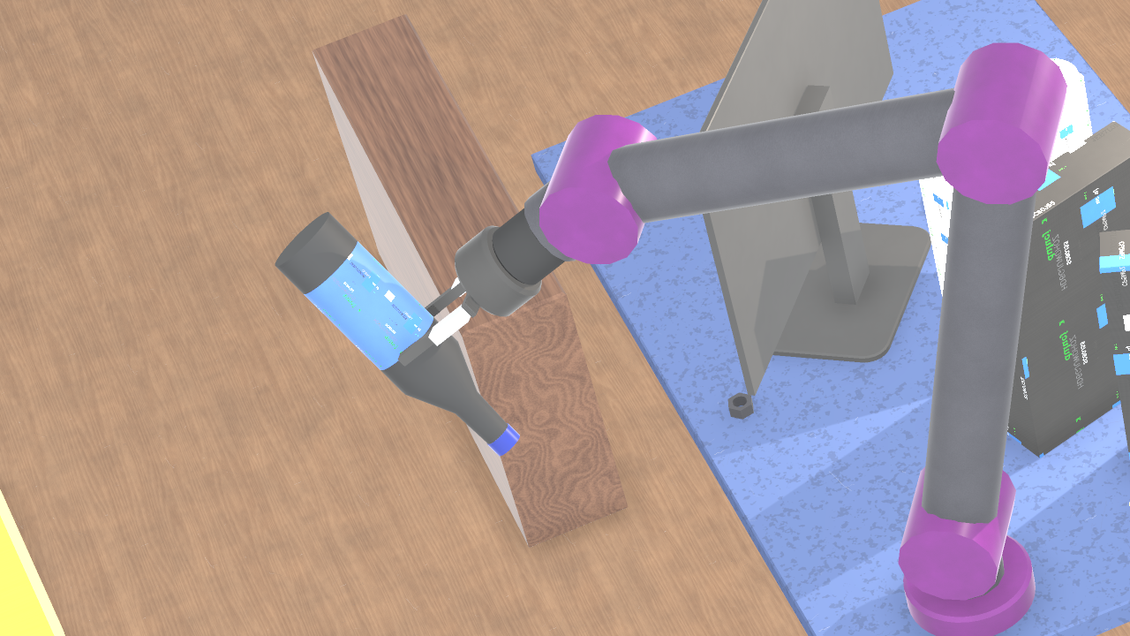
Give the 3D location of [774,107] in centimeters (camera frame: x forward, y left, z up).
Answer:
(384.5, -22.2, 22.3)

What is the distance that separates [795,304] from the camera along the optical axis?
13.399 ft

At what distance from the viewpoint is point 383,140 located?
198.94 inches

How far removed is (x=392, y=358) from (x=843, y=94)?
70.0cm

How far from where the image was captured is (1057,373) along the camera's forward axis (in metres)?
3.784

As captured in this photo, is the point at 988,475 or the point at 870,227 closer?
the point at 988,475

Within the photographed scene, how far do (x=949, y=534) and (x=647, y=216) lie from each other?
0.440m

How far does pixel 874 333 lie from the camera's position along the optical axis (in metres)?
4.020

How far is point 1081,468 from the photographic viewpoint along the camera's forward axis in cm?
381.0

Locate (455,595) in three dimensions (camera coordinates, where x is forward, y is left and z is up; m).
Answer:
(4.934, 0.149, -0.377)

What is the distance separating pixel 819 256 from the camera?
413.6cm

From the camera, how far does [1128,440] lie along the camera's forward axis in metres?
3.746

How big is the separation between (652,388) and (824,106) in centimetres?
129.6

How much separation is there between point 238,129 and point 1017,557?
241.8cm

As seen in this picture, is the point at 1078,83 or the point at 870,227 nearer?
the point at 1078,83

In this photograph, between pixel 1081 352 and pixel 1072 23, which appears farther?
pixel 1072 23

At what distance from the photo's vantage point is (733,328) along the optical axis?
3.794 metres

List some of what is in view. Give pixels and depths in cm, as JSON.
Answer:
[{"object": "bottle", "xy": [387, 324], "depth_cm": 362.1}]
